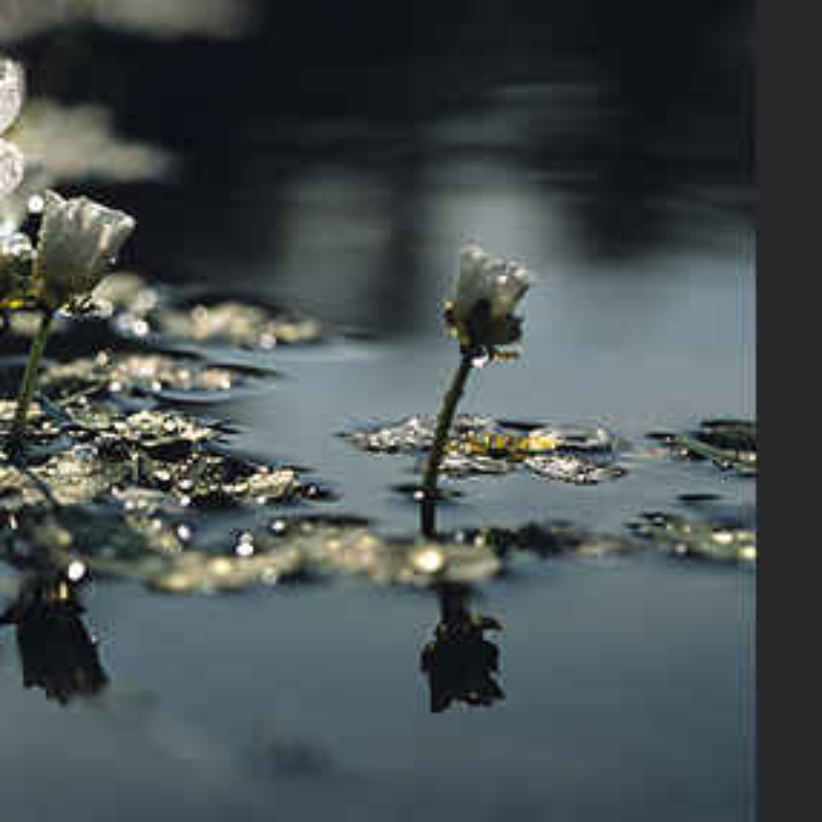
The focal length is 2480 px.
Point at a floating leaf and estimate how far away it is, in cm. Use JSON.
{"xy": [501, 449], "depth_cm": 25.7}
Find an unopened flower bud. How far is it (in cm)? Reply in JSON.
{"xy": [76, 245], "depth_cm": 23.9}
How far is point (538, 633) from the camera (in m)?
0.22
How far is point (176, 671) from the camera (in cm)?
21.2
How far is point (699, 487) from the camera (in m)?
0.25
